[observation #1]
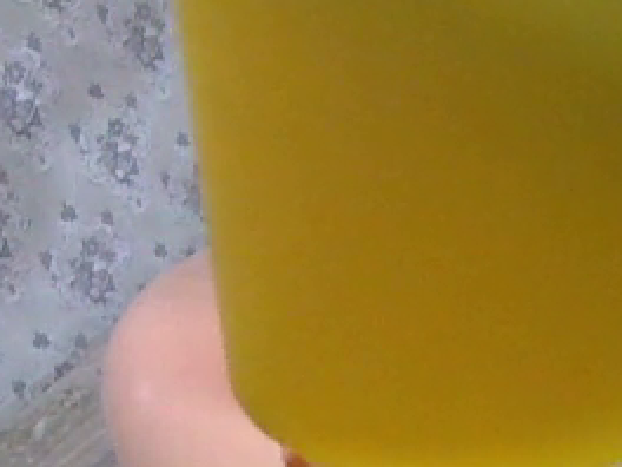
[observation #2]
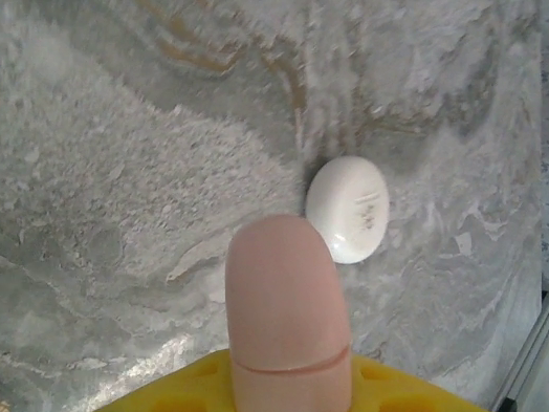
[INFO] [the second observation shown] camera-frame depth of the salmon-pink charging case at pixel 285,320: 6.0 centimeters
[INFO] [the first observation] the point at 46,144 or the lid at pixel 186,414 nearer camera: the lid at pixel 186,414
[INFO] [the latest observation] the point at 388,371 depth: 7.5 centimeters
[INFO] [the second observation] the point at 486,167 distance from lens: 34.5 centimeters
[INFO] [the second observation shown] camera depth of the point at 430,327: 28.8 centimeters
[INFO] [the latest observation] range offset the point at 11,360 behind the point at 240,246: 3.8 centimeters
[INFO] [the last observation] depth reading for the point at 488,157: 34.5 centimeters
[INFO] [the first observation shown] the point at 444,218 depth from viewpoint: 3.5 centimeters
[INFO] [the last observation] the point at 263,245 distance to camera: 6.8 centimeters
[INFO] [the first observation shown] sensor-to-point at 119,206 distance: 69.8 centimeters
